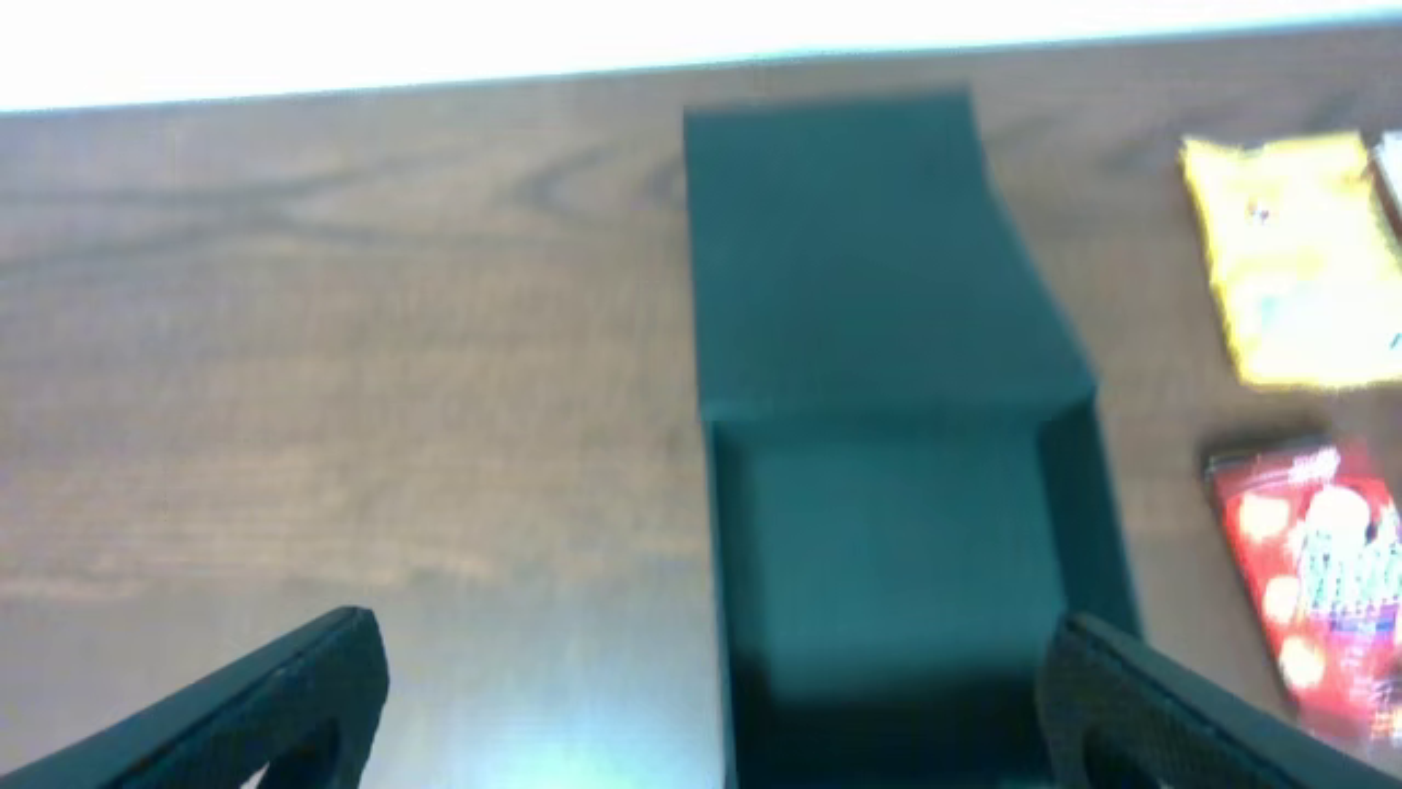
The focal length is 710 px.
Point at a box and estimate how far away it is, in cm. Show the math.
Pixel: (916, 527)
Opposite edges: (708, 458), (1096, 427)
Span in pixels = √((1096 - 708)² + (458 - 427)²) = 389 px
Real span ≈ 21.1 cm
Depth = focal length · real span / span in pixels = 710 · 21.1 / 389 = 38.5 cm
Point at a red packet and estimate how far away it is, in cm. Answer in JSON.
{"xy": [1306, 507], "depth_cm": 36.7}
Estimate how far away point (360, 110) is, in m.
0.51
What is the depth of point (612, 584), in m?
0.41
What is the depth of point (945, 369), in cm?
36.3
